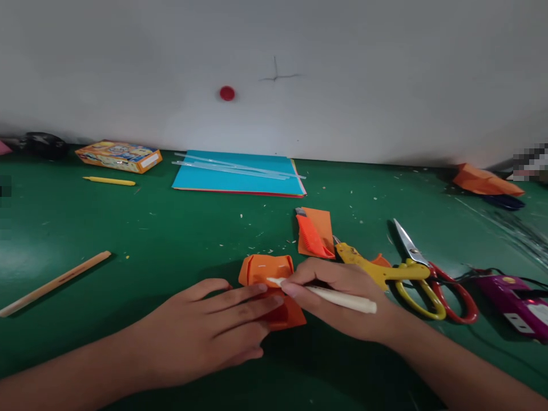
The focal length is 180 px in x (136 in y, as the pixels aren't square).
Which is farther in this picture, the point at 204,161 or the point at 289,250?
the point at 204,161

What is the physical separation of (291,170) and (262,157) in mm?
102

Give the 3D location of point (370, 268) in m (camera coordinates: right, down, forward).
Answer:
(0.148, 0.129, 0.303)

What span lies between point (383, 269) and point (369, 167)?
0.47m

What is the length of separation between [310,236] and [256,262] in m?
0.14

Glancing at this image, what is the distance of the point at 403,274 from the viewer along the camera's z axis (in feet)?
1.00

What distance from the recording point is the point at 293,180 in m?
0.48

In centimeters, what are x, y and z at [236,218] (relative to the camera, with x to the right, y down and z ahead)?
(-7.5, 3.4, 35.6)

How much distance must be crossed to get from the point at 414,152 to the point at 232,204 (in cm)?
63.7

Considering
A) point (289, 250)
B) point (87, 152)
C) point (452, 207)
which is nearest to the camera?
point (289, 250)

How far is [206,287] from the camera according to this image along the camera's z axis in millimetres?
179

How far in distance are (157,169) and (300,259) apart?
428mm

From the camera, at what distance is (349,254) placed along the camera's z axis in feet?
1.06

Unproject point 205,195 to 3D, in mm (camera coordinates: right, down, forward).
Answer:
(-151, -31, 387)

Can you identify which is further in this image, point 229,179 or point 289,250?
point 229,179

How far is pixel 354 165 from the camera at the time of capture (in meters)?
0.63

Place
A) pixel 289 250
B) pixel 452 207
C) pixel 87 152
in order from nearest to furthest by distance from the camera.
pixel 289 250 → pixel 87 152 → pixel 452 207

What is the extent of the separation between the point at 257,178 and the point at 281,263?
29.6 centimetres

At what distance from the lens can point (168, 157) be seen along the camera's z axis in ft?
1.50

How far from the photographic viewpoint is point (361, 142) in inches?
22.94

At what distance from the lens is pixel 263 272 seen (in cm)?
23.0

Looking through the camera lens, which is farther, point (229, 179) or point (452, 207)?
point (452, 207)

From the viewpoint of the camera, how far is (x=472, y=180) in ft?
1.98
